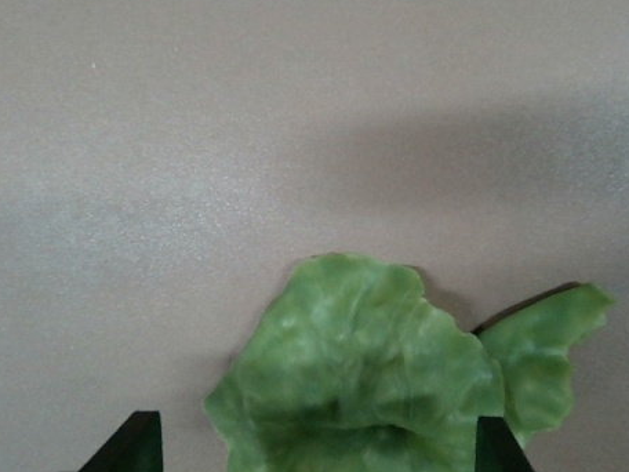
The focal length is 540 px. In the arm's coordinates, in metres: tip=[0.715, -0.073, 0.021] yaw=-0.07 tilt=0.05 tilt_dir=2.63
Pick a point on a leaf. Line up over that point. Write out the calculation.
Leaf: pixel (363, 427)
Spot straight below the gripper: (322, 429)
Offset right in the image ≈ 0.013 m
Offset up in the image ≈ 0.000 m
Image right, in the arm's axes = (cos(yaw), sin(yaw)) = (cos(-0.07), sin(-0.07)) = (0.998, -0.070)
Image up, in the arm's axes = (-sin(yaw), cos(yaw)) = (0.070, 0.998)
Move = offset right · image right + offset up · image up = 0.013 · (0.998, -0.070) + 0.000 · (0.070, 0.998) = (0.013, -0.001) m
New position = tip + move = (0.715, -0.073) + (0.013, -0.001) = (0.728, -0.074) m
Length of the move = √(0.013² + (-0.001)²) = 0.013 m
Already lined up (within 0.02 m)? 0.013 < 0.02, so yes
